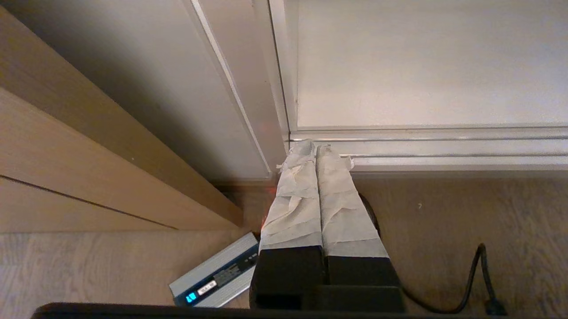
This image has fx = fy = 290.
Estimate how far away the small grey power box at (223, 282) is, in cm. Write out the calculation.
Physical size ≈ 9.9 cm
Edges: (208, 259), (233, 297)
Size in pixels = √((233 - 208)² + (297 - 259)²) = 45 px
Distance from the camera = focal length × physical size / size in pixels = 290 × 9.9 / 45 = 63.8 cm
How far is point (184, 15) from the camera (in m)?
0.258
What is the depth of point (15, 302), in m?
0.710
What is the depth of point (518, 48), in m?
0.754
